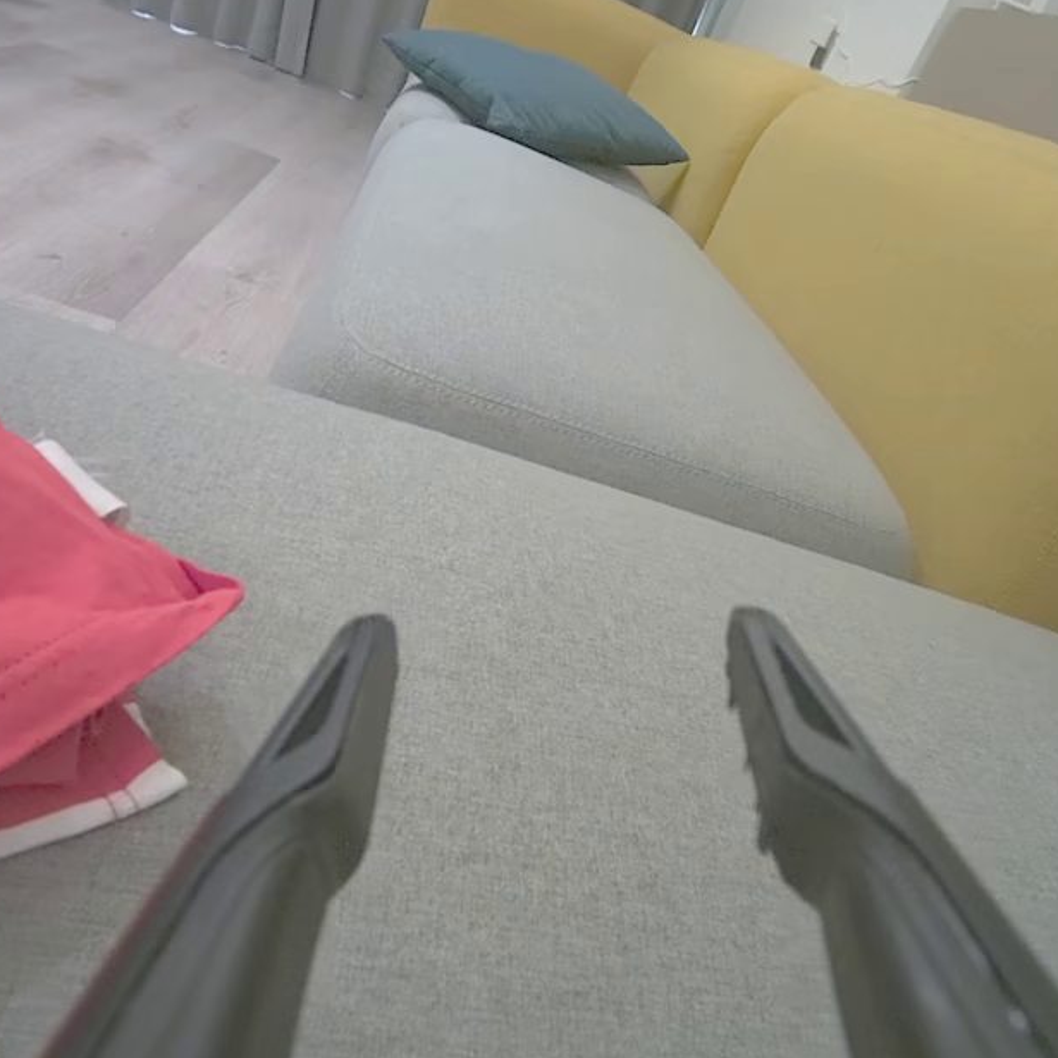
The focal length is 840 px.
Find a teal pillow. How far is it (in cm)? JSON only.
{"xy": [522, 92], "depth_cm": 153.6}
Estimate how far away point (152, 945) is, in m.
0.062
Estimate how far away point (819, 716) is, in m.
0.088
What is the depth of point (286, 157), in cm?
223.9
